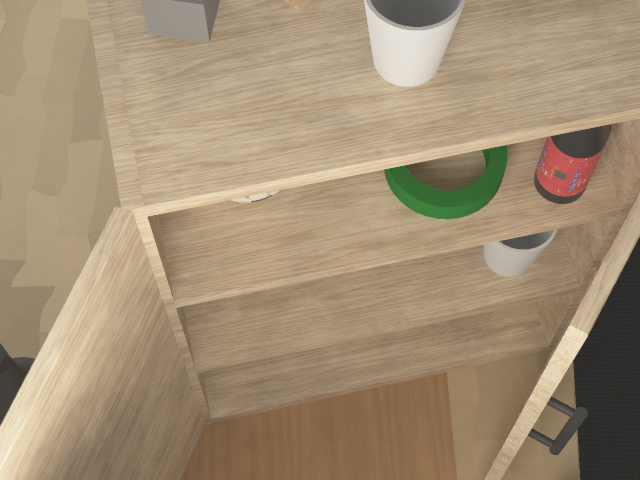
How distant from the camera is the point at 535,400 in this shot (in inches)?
36.47

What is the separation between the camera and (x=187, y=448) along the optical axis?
1.269 meters

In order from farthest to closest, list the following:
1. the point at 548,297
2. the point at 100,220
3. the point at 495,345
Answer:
1. the point at 100,220
2. the point at 495,345
3. the point at 548,297

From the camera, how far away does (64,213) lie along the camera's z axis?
1436mm

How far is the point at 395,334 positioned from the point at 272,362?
147 millimetres

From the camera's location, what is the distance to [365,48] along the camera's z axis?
34.36 inches

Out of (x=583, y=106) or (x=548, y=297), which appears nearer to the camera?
(x=583, y=106)

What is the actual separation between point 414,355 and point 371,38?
58.7cm

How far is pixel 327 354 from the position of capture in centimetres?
134.0

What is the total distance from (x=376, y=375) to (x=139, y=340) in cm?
44.6

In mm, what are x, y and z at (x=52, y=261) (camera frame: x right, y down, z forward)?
(-326, 26, 1409)

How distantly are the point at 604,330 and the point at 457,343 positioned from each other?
1087 mm

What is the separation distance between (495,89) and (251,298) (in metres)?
0.413

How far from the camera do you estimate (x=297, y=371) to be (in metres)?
1.331

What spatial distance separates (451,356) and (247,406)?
242 mm

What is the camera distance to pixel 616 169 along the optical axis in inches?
39.69

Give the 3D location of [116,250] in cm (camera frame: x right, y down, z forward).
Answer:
(-14.3, 0.7, 81.1)

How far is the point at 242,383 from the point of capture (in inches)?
52.19

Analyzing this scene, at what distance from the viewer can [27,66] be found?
1.526 metres

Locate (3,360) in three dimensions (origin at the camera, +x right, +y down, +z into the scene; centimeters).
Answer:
(-28.5, 10.8, 104.1)

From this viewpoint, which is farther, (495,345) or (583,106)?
(495,345)

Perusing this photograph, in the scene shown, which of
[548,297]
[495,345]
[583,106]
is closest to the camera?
[583,106]

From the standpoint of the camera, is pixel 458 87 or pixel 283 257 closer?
pixel 458 87
